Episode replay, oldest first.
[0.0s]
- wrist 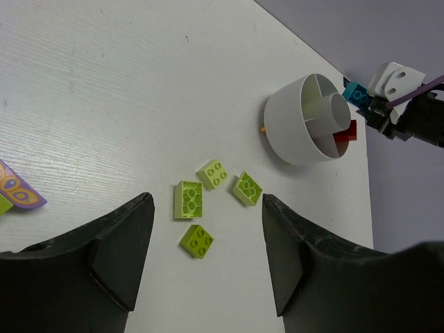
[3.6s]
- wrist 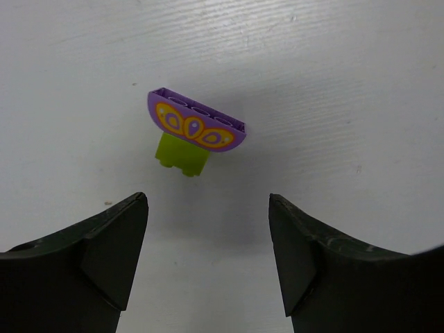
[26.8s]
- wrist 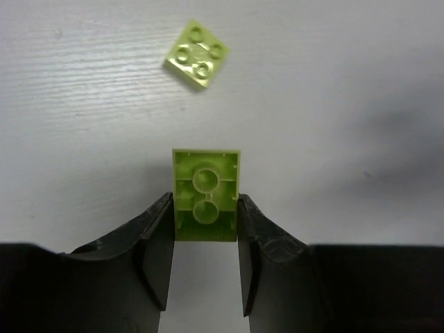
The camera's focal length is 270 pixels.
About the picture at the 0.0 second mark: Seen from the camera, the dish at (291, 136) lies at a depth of 43 cm.
